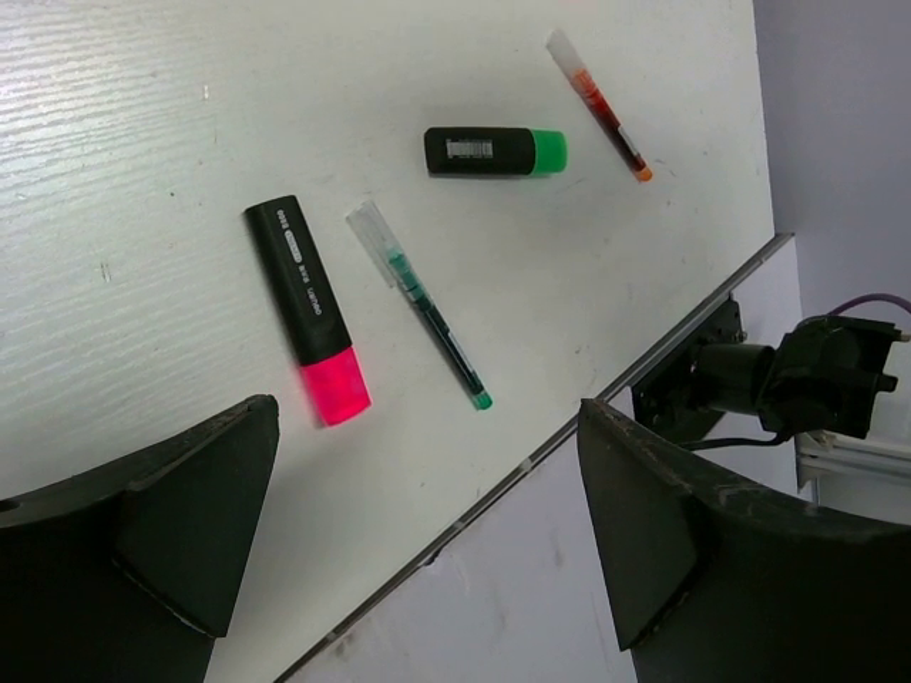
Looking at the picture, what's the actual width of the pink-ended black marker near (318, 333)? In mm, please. 24 mm.
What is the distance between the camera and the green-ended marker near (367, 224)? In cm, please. 27.5 cm.
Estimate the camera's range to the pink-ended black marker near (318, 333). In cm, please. 25.0 cm.
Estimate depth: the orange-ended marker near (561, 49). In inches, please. 14.5 in.
